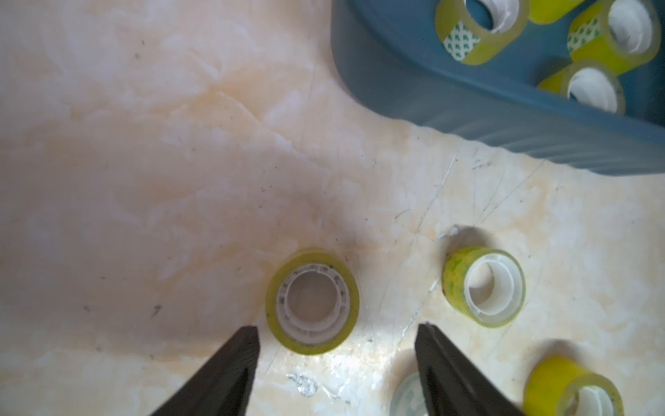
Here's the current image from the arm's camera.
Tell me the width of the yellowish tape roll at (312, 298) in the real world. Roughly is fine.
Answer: 2in
